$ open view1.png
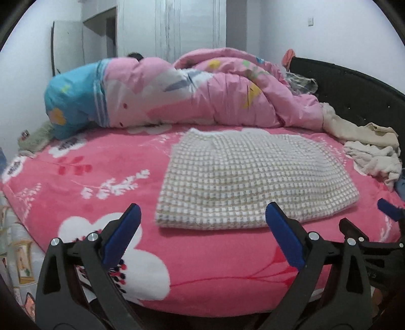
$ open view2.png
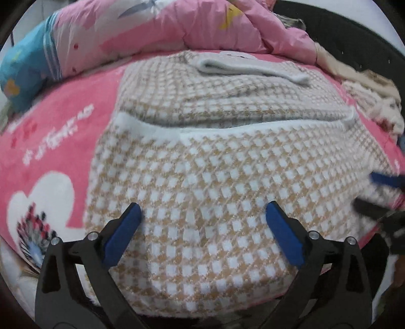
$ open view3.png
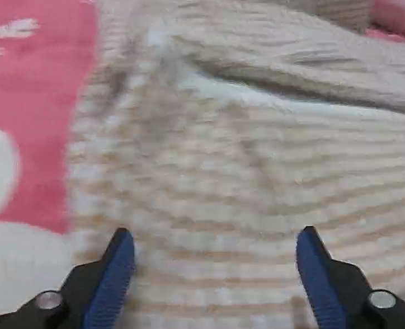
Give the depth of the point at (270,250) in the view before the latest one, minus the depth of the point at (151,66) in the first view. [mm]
-373 mm
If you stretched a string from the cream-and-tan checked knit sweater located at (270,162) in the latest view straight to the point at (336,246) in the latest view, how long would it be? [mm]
60 mm
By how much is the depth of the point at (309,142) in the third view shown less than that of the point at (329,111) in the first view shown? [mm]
474 mm
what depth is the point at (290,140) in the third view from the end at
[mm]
411 mm
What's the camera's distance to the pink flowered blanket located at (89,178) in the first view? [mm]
349 mm
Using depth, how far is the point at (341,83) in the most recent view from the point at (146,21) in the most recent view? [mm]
161 mm
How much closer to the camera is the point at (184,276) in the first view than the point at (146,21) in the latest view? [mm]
46 mm
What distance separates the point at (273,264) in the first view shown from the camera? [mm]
196 mm
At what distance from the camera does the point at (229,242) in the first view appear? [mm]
233 mm
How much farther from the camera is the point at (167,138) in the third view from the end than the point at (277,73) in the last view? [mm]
280 mm
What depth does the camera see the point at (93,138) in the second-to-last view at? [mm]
174 mm
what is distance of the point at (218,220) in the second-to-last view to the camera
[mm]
111 mm
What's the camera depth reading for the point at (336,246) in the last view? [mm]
165 mm
